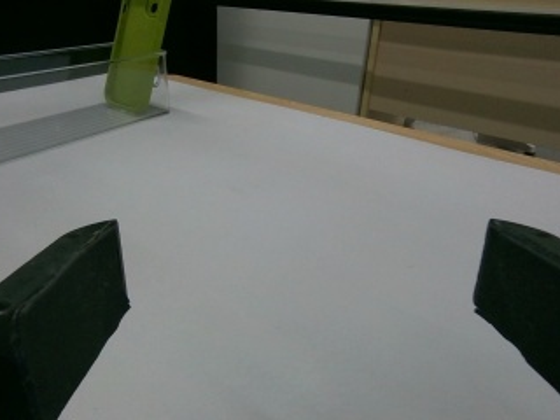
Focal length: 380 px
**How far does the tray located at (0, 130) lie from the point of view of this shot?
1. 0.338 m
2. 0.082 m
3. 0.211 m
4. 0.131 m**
1. 0.338 m

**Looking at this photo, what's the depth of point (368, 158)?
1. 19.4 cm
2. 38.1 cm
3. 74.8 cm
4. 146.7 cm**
2. 38.1 cm

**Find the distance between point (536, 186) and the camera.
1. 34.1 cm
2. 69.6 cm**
1. 34.1 cm

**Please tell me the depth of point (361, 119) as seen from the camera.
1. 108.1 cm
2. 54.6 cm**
2. 54.6 cm

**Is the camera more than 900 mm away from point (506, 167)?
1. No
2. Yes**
1. No

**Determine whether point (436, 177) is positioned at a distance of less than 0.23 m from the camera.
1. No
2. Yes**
1. No

